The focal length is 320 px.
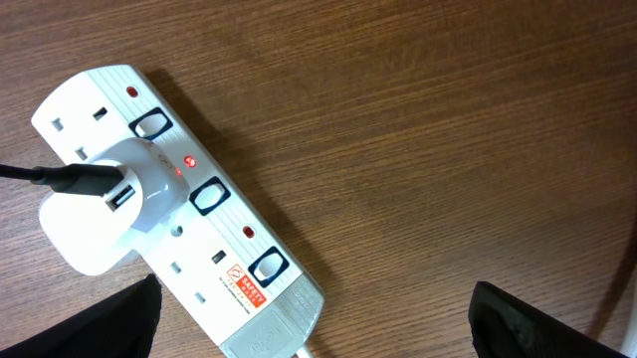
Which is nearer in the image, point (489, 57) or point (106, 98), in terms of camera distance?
point (106, 98)

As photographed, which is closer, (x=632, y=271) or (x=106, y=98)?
(x=106, y=98)

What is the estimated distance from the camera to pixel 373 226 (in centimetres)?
21.1

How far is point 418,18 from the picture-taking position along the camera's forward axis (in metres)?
0.213

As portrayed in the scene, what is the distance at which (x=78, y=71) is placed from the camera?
0.697 feet

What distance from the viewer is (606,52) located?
0.697 ft

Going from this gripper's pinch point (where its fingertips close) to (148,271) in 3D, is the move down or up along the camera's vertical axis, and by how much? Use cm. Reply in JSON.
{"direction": "down", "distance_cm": 2.7}

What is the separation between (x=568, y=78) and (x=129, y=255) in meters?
0.290

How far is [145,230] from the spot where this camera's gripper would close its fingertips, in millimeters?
108

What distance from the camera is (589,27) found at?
21.3cm

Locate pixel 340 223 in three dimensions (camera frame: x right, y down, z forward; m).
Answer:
(0.017, 0.029, 0.212)

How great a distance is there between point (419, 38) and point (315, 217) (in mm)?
137

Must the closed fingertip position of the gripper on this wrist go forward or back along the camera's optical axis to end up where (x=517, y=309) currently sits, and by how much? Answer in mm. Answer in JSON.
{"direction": "back", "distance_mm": 21}

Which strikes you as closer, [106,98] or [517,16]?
[106,98]

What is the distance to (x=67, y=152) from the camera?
0.612 ft

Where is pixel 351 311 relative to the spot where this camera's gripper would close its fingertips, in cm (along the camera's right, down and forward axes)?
(2.4, 5.3, 11.6)

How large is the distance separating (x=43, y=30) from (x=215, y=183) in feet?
0.525

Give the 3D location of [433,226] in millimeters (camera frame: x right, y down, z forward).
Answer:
(78, 31, 211)

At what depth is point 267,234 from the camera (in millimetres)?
193

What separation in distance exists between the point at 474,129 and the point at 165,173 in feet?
0.620

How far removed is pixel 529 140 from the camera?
21.2 cm

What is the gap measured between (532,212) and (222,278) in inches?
7.96

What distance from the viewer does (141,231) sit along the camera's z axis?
159 mm

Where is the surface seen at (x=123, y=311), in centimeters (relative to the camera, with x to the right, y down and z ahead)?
(-4.6, 3.2, 7.7)

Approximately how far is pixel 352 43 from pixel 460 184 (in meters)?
0.117
